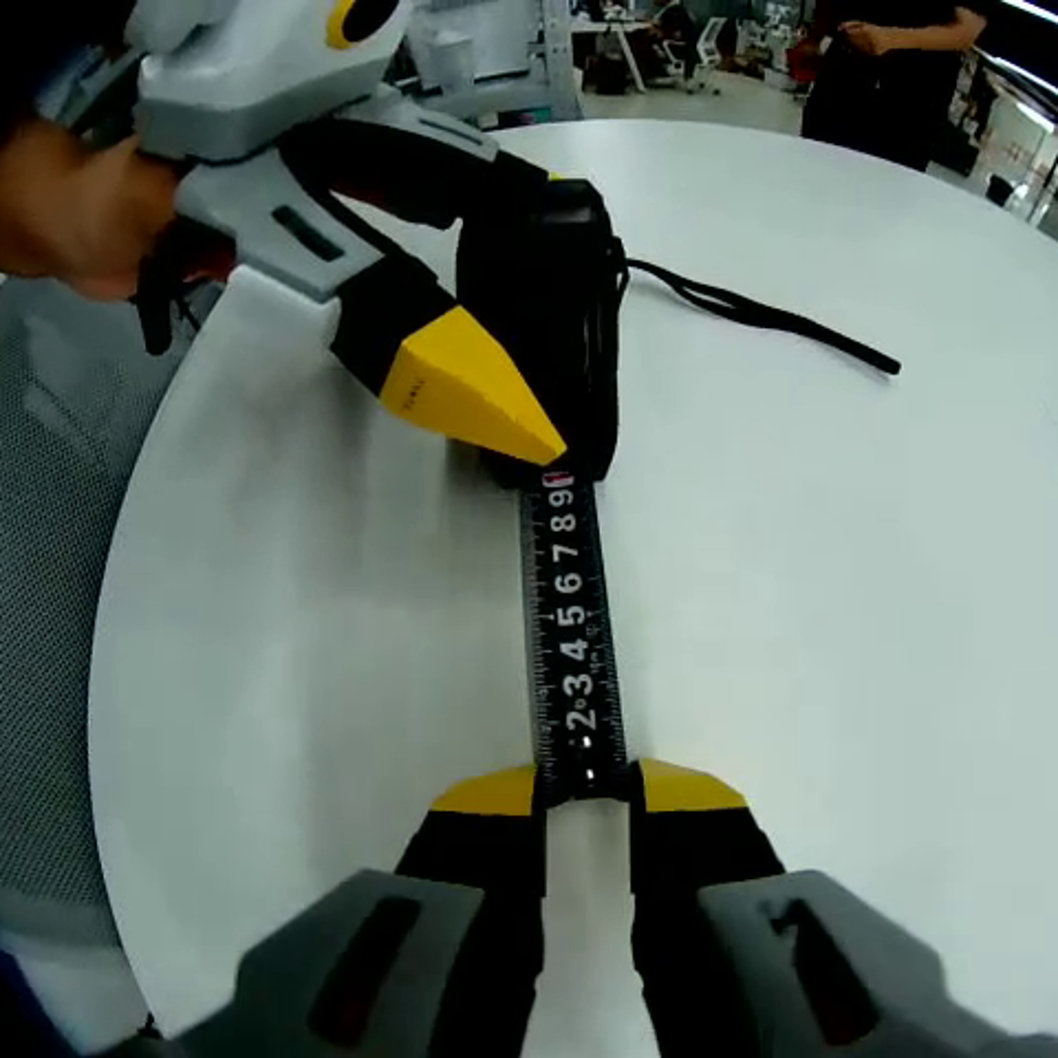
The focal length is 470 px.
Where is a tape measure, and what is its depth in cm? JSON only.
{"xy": [574, 684], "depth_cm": 11.9}
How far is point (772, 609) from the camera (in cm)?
13.8
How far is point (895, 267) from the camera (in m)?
0.22
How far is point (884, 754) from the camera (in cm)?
11.7
